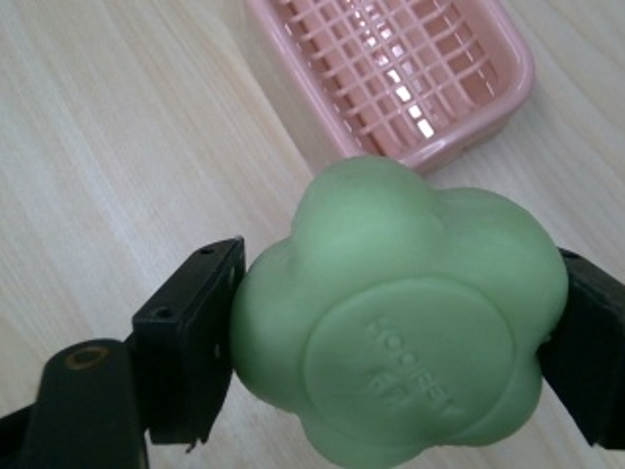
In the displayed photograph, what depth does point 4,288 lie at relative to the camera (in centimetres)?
20.3

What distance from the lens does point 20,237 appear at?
205 millimetres

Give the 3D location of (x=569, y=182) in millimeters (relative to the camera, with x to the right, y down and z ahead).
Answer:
(117, -24, 185)

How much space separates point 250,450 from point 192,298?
14.1 centimetres

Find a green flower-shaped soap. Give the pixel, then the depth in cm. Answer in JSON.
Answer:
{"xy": [395, 323], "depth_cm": 6.9}

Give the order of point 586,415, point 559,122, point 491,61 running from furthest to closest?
point 559,122
point 491,61
point 586,415

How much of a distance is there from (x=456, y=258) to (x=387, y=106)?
12.7 centimetres

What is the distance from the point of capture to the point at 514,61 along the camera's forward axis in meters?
0.16

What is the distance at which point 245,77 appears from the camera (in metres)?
0.20

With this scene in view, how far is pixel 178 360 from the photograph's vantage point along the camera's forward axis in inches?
2.70

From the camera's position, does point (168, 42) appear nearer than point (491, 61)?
No

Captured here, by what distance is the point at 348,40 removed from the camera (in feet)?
0.60

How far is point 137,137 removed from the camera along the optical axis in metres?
0.20

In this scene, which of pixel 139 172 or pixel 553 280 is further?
pixel 139 172

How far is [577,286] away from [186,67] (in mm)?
191

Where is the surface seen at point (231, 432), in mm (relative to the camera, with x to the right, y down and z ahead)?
(-35, 87, 188)

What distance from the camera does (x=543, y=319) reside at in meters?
0.07
